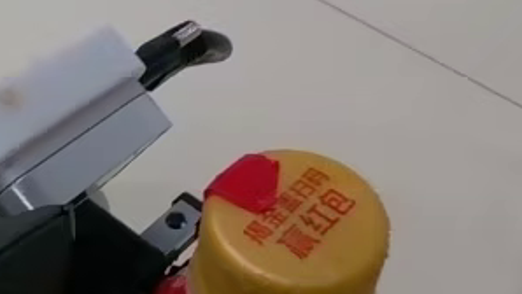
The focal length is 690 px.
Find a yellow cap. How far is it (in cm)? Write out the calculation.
Pixel: (284, 275)
Edges: (200, 235), (377, 278)
Size in pixels = √((377 - 200)² + (278 - 235)²) = 182 px
Actual size ≈ 2.7 cm
Distance from the camera = focal length · actual size / size in pixels = 690 · 2.7 / 182 = 10.2 cm
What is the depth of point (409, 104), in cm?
39.4
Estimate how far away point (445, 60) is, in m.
0.426
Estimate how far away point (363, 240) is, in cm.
10.1
